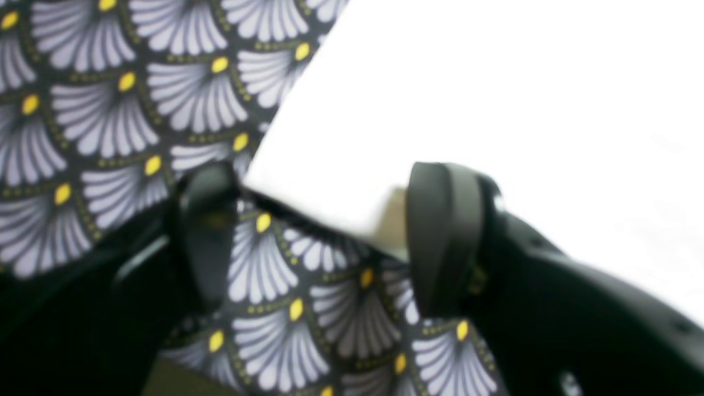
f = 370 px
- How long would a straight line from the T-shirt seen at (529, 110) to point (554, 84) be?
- 16 mm
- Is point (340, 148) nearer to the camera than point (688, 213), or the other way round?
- Point (340, 148)
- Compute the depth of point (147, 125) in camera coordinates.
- 112 mm
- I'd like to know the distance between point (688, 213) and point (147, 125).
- 202 mm
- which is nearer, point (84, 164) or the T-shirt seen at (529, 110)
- Point (84, 164)
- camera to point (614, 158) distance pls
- 150 mm
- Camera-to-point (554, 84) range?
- 149 mm
